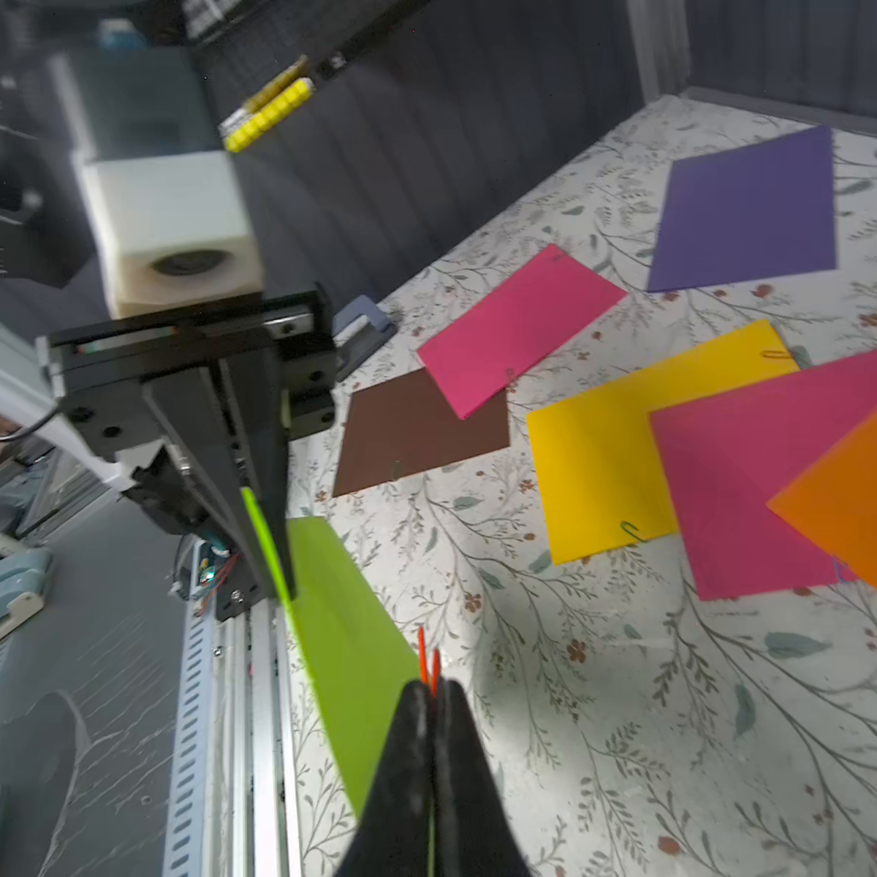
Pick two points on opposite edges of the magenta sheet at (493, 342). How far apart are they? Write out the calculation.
Real size ≈ 20.7 cm
Endpoints: (438, 386), (589, 269)
Size in pixels = √((589 − 438)² + (386 − 269)²) = 191 px
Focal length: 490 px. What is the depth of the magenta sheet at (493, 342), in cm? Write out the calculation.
Distance from the camera = focal length × real size / size in pixels = 490 × 20.7 / 191 = 53.1 cm
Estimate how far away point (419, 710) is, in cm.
8.3
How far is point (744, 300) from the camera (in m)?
0.425
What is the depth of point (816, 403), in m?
0.346
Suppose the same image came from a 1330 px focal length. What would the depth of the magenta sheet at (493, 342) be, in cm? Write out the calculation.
Distance from the camera = focal length × real size / size in pixels = 1330 × 20.7 / 191 = 144.1 cm
